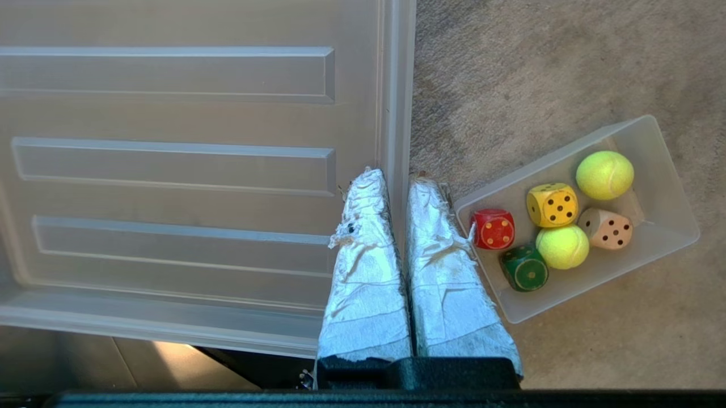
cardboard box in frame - N
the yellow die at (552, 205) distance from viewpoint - 469 millimetres
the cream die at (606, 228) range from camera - 471 millimetres
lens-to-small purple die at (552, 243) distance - can't see any small purple die
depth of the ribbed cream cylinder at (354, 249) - ribbed cream cylinder not found
